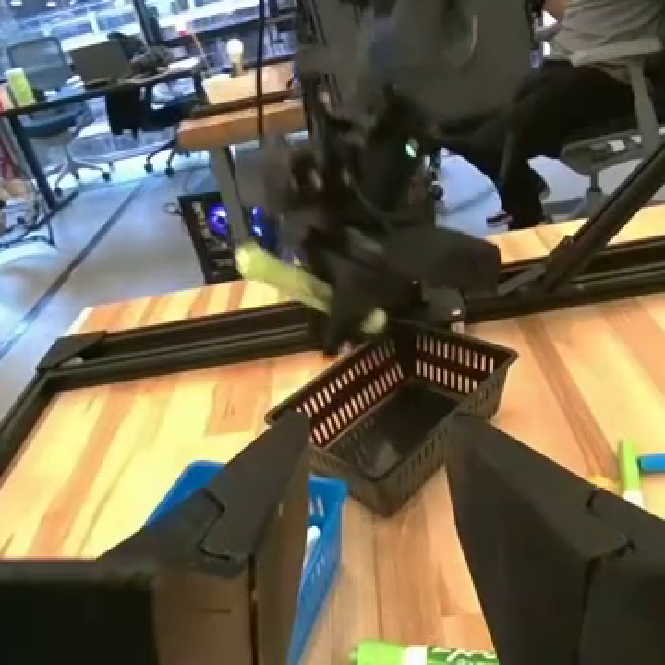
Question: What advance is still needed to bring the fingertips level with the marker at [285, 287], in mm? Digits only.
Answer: 258

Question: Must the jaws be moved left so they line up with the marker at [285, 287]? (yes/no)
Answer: yes

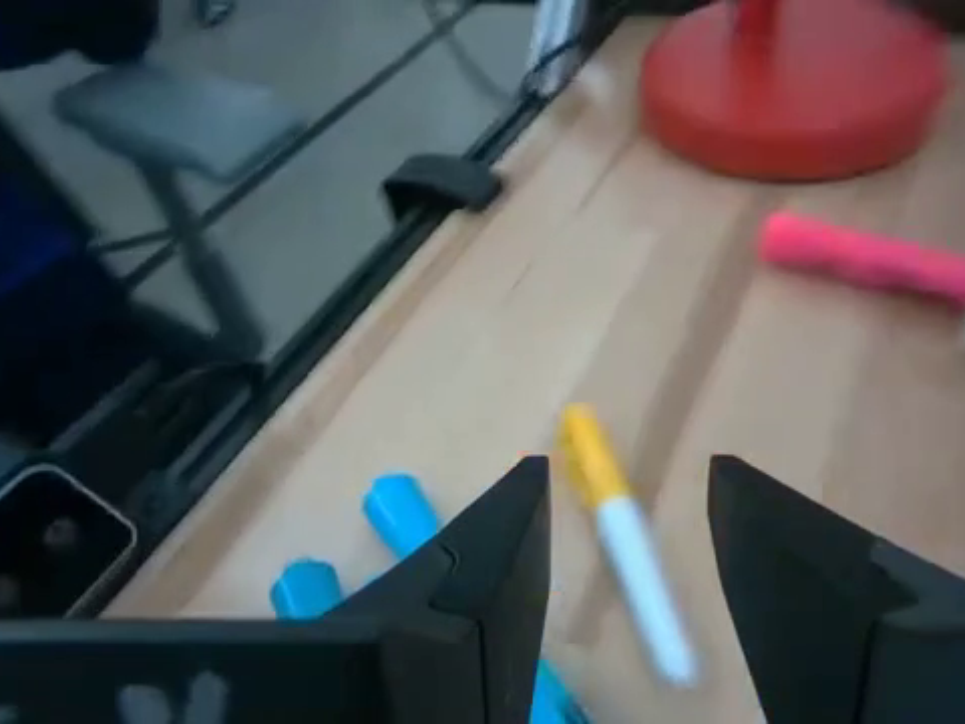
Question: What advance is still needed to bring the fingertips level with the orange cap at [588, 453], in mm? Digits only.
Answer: 82

